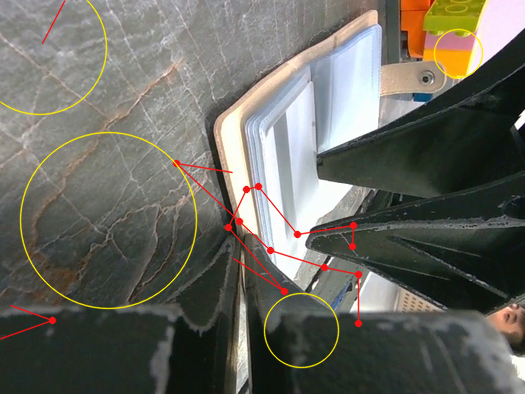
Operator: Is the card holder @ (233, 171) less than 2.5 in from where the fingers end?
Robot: yes
